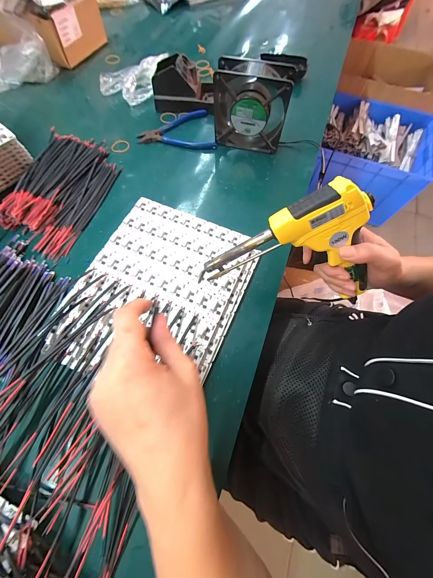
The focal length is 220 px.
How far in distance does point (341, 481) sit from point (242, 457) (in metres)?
0.160

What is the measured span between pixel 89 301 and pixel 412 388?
0.341 m

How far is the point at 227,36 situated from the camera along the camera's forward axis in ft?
1.971

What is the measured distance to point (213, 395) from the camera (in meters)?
0.272

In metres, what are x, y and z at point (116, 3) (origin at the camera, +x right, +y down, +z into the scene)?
(-0.301, -0.856, 0.646)

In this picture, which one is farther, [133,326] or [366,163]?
[366,163]

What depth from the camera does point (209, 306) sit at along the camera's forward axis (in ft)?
0.957

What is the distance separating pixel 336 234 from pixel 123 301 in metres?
0.262

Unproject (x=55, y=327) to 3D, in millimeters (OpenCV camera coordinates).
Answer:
(-198, 47, 283)

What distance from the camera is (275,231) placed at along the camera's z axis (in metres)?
0.217

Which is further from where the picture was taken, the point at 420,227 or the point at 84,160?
the point at 420,227

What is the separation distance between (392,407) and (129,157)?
0.509 meters

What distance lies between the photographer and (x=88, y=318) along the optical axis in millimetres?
286

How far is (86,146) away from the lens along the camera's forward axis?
0.414 meters

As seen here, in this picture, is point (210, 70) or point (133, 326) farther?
point (210, 70)

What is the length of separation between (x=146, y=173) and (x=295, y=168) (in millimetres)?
274

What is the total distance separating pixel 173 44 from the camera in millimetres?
654

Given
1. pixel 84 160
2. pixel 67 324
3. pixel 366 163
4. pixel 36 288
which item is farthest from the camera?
pixel 366 163

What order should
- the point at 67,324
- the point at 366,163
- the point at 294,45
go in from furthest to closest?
the point at 366,163
the point at 294,45
the point at 67,324

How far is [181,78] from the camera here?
41.7cm

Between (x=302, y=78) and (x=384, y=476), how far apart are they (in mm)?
706

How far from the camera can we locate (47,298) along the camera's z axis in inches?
12.09

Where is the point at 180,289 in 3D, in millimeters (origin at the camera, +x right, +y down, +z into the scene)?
(-49, 0, 300)
